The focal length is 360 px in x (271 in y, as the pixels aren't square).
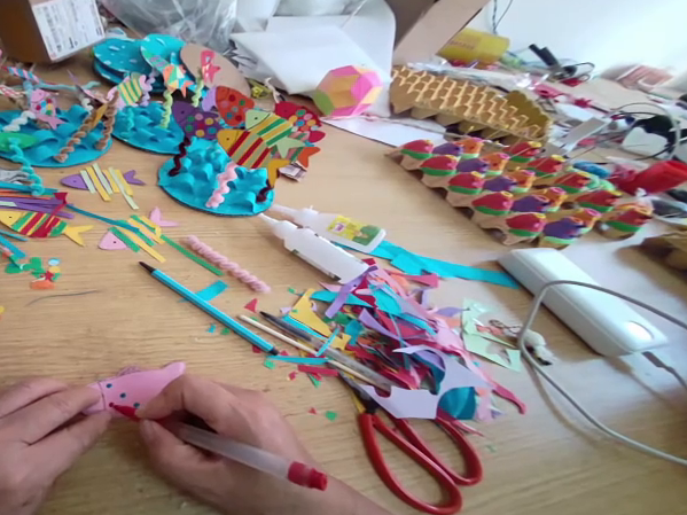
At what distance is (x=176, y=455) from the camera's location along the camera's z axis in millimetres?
161

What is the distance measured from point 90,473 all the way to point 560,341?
456 millimetres

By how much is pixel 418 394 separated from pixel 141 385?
19.6 centimetres

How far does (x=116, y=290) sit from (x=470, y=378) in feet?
0.944

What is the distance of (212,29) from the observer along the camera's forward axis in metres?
0.598

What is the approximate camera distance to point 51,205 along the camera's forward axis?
0.246m

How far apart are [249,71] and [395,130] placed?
0.286m

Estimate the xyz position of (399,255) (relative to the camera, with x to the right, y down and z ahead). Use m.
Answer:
(0.049, -0.003, 0.451)

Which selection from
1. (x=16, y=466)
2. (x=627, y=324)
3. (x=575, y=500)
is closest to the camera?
(x=16, y=466)

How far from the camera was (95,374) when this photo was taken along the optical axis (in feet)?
0.638

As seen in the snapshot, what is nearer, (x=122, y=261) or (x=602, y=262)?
(x=122, y=261)

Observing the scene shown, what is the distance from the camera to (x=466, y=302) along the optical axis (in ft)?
1.493

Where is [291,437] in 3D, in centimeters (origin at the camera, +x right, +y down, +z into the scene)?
(-2.6, 12.2, 19.6)

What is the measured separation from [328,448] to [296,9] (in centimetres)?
104.0

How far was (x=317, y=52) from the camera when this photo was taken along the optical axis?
70.1 cm

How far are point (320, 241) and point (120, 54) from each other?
0.478m

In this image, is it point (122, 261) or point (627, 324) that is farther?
point (627, 324)

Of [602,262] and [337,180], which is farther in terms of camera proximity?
[602,262]

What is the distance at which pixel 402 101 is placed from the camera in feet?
2.461

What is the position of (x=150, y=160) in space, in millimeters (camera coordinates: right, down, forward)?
(-203, -148, 362)

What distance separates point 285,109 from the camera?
38.5 centimetres

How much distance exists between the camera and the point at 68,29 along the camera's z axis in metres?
0.366

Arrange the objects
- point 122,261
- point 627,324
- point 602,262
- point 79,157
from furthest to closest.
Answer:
point 602,262
point 627,324
point 79,157
point 122,261
